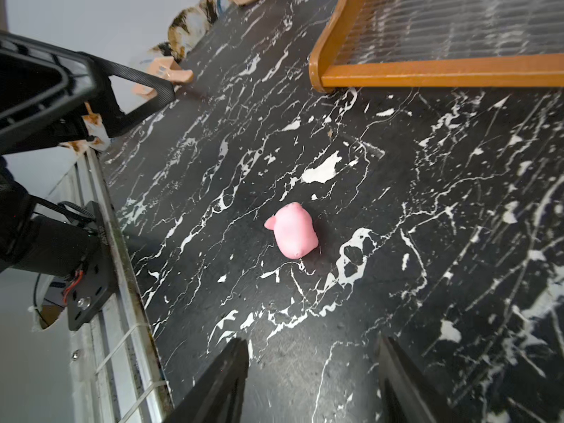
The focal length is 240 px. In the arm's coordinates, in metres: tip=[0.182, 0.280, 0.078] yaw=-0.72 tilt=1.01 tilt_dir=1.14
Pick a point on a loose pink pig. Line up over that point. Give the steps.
Loose pink pig: pixel (294, 231)
Going straight down, the gripper lands at: (358, 349)
Error right in the picture: about -0.036 m
Error up in the picture: about 0.072 m
Picture right, in the arm's axes = (cos(yaw), sin(yaw)) = (cos(-0.72), sin(-0.72)) = (0.752, -0.659)
Picture up, in the arm's axes = (-sin(yaw), cos(yaw)) = (0.659, 0.752)
Move = error right * picture right + error up * picture up = -0.036 * (0.752, -0.659) + 0.072 * (0.659, 0.752) = (0.020, 0.078) m
Goal = tip + move = (0.182, 0.280) + (0.020, 0.078) = (0.202, 0.358) m
Length of the move = sqrt(0.020^2 + 0.078^2) = 0.081 m
Lined up already (within 0.02 m)? 0.081 >= 0.02, so no
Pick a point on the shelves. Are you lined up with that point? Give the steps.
Shelves: pixel (460, 69)
Going straight down, the gripper lands at: (358, 349)
Error right in the picture: about 0.097 m
Error up in the picture: about 0.166 m
Picture right, in the arm's axes = (cos(yaw), sin(yaw)) = (cos(-0.72), sin(-0.72)) = (0.752, -0.659)
Picture up, in the arm's axes = (-sin(yaw), cos(yaw)) = (0.659, 0.752)
Move = error right * picture right + error up * picture up = 0.097 * (0.752, -0.659) + 0.166 * (0.659, 0.752) = (0.182, 0.061) m
Goal = tip + move = (0.182, 0.280) + (0.182, 0.061) = (0.364, 0.341) m
Length of the move = sqrt(0.182^2 + 0.061^2) = 0.192 m
Lined up (within 0.02 m)? 0.192 >= 0.02, so no
